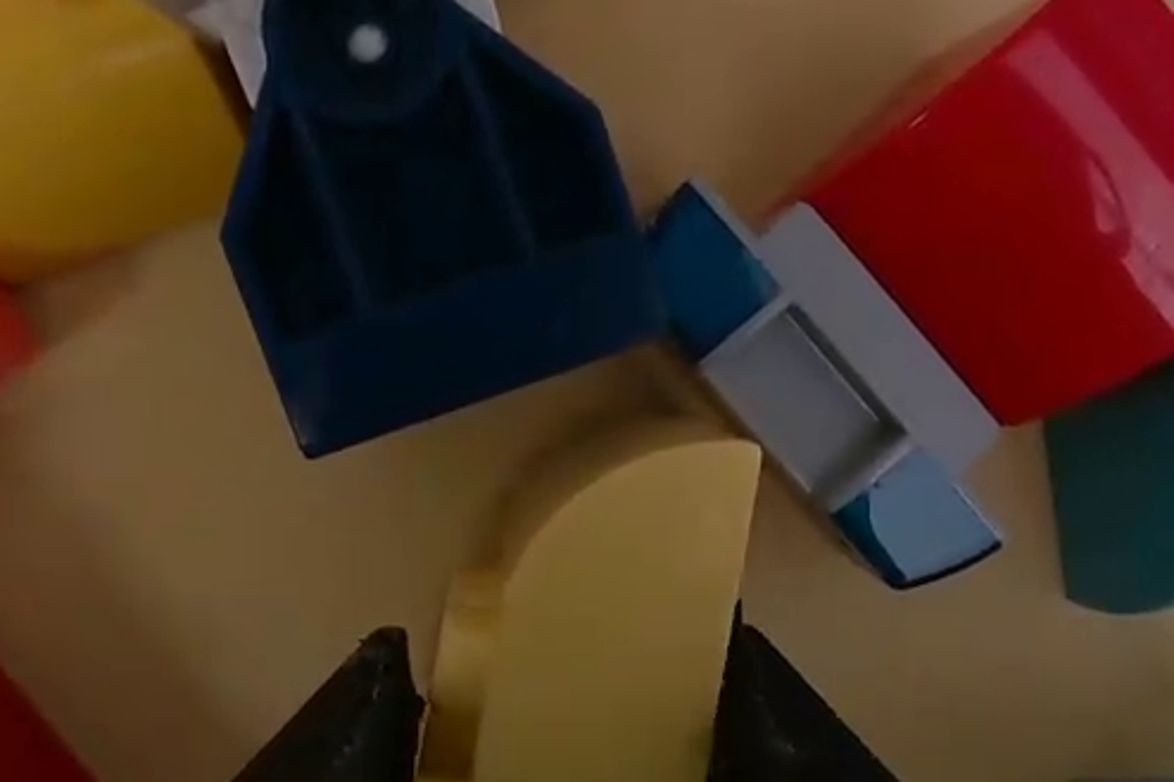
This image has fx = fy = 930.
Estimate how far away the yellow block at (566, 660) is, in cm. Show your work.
True size ≈ 2.5 cm
Edges: (437, 639), (718, 686)
Size in the image = √((718 − 437)² + (686 − 639)²) = 285 px
Distance from the camera = focal length × true size ÷ size in the image = 930 × 2.5 ÷ 285 = 8.2 cm
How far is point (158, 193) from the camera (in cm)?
9.7
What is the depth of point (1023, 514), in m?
0.111
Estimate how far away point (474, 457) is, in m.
0.108
